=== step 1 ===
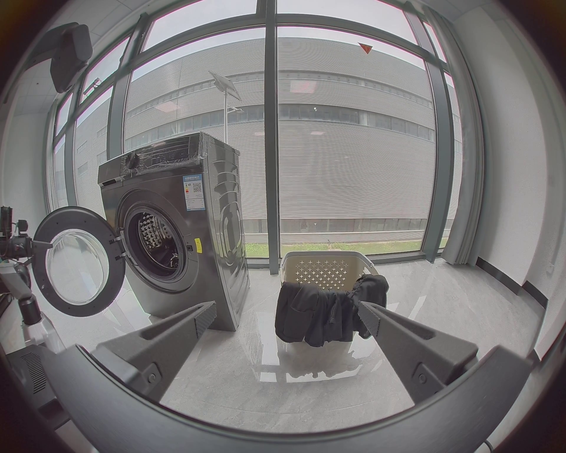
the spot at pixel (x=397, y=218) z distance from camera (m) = 1.14
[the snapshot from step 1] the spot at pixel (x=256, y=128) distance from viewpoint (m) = 0.93
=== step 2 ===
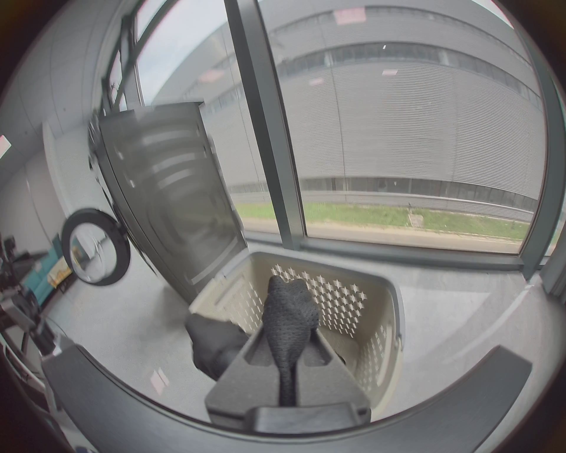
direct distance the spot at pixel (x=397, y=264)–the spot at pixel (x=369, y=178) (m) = 0.45
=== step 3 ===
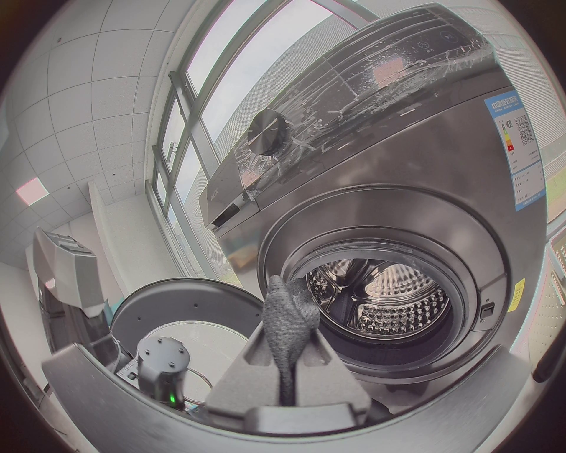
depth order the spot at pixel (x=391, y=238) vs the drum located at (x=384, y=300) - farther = drum located at (x=384, y=300)
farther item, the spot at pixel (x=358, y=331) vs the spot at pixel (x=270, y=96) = spot at pixel (x=270, y=96)
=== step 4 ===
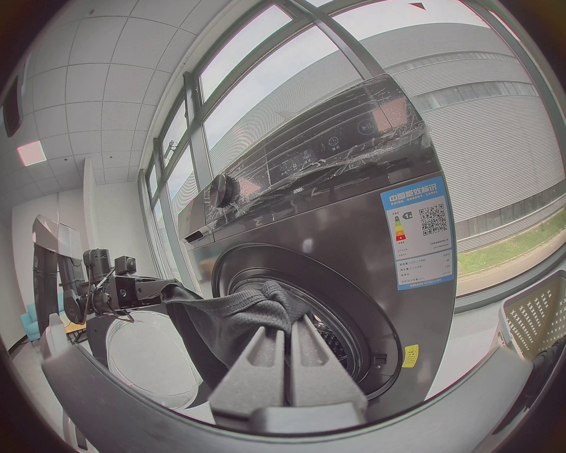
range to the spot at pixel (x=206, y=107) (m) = 1.24
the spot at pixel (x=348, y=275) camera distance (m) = 0.17
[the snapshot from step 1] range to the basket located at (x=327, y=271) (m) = 0.73
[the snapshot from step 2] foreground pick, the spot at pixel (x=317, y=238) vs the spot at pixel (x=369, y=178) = spot at pixel (x=369, y=178)
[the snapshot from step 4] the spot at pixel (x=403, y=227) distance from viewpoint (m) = 0.13
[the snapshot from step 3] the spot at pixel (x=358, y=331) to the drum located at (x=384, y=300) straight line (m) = 0.16
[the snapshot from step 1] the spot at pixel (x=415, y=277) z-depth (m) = 0.93
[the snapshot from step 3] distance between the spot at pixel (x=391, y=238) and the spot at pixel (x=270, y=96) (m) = 1.12
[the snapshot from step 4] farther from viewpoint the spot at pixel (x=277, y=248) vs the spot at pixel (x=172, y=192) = spot at pixel (x=172, y=192)
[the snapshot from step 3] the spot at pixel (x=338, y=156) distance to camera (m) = 0.15
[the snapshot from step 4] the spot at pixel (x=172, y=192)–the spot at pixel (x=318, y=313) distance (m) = 2.72
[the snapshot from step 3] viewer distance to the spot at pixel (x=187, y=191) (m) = 1.98
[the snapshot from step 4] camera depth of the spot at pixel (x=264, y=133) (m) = 0.98
